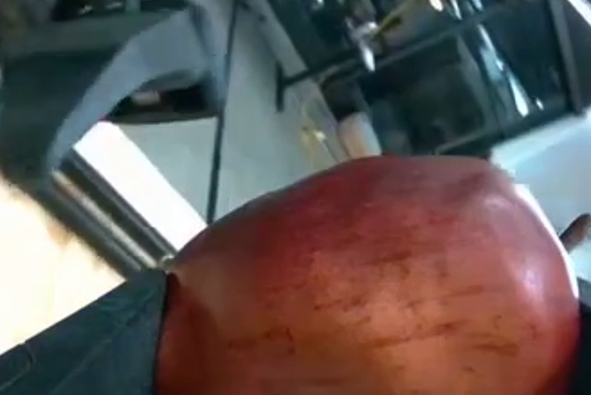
Tell me how far into the scene the red apple at (x=366, y=332) sits, measured from the camera.
8 cm.
